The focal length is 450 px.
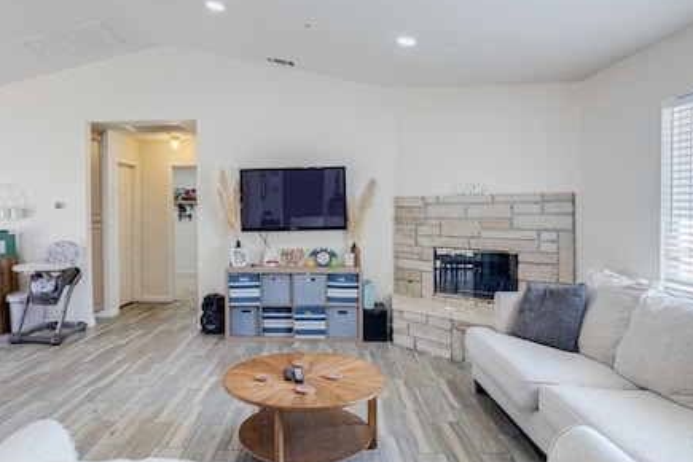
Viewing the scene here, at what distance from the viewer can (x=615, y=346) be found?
2890 mm

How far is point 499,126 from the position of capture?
5015 mm

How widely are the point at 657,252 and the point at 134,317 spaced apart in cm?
566

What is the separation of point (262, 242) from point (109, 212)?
2.34 metres

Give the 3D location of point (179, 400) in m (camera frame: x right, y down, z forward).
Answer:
(-1.24, 1.25, 3.23)

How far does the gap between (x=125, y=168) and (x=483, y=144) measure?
494 cm

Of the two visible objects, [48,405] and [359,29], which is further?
[359,29]

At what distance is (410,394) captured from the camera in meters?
3.49

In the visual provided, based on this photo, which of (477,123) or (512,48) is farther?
(477,123)

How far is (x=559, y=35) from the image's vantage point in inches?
144

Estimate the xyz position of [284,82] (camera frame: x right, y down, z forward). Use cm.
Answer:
(-74, -171, 516)

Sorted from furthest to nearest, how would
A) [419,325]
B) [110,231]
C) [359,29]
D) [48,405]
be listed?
1. [110,231]
2. [419,325]
3. [359,29]
4. [48,405]

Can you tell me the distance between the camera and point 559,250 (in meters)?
4.86

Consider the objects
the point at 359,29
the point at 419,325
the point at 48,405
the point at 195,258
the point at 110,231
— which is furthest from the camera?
the point at 195,258

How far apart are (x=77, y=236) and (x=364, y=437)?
4.39m

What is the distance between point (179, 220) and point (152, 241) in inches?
20.8

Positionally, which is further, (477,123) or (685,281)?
(477,123)

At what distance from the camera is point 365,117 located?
5.19 meters

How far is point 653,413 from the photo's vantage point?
2208 mm

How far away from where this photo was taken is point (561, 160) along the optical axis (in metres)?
4.94

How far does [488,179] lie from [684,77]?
6.31ft

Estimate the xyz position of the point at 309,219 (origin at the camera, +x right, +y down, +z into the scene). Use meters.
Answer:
(-0.43, -0.13, 5.06)

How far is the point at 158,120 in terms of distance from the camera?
520 centimetres
